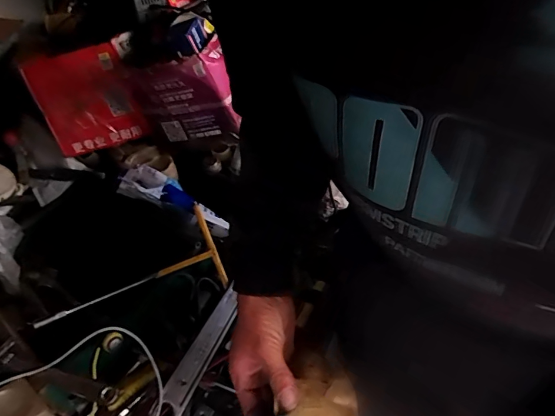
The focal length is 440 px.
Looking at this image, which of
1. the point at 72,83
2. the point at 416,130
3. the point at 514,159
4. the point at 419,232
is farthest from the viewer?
the point at 72,83

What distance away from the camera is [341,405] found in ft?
1.417

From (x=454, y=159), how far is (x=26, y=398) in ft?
2.002

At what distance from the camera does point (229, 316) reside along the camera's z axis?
69.3cm

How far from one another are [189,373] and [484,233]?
49.8cm

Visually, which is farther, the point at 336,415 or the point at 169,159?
the point at 169,159

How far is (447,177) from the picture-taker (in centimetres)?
23.4

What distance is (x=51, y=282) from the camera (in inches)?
31.37

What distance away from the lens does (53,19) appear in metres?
1.114

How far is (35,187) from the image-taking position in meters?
0.862

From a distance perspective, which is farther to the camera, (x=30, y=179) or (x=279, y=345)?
(x=30, y=179)

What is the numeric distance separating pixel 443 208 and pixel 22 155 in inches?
35.02

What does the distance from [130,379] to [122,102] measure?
47.9 centimetres

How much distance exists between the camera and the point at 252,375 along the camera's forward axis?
459 millimetres

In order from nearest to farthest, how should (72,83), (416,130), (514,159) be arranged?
(514,159), (416,130), (72,83)

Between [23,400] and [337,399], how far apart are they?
416 mm

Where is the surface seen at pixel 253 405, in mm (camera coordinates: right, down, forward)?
(-25, 194, 458)

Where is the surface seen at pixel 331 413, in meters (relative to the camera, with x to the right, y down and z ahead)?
(0.048, 0.185, 0.425)

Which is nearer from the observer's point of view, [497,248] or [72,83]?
[497,248]

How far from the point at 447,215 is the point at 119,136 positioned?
2.453ft

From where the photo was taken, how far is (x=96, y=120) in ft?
2.712

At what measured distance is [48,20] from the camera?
1097mm

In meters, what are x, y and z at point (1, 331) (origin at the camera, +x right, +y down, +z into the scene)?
(-0.435, 0.190, 0.695)
